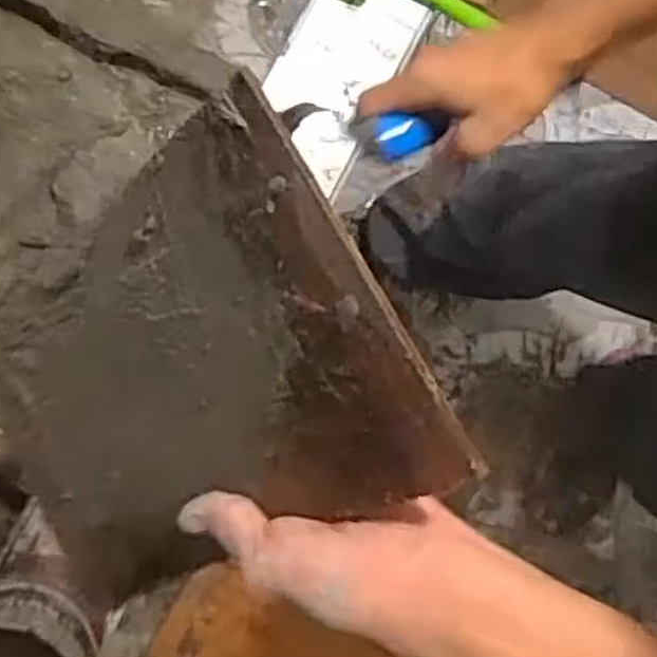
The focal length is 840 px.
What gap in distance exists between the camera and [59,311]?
520 mm

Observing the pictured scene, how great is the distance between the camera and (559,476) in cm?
131.5

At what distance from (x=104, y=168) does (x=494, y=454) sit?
69.3 cm

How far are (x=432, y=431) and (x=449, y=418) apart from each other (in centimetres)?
1.0

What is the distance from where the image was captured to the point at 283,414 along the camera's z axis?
16.37 inches

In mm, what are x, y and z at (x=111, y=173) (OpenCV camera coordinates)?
(-286, -206, 1093)

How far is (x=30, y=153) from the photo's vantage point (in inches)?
43.91

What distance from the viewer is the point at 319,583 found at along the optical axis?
402 millimetres

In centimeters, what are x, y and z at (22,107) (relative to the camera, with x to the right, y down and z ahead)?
(-41.2, -29.8, 109.6)

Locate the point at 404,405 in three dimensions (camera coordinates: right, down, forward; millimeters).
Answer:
(32, 29, 369)

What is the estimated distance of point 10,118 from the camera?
1.102 m

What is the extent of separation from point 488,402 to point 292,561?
911 mm

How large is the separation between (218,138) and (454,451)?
6.75 inches

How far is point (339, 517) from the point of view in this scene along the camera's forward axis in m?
0.419

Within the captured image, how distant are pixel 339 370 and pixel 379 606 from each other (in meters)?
0.102

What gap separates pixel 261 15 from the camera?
1.197 metres

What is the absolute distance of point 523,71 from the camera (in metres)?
0.480
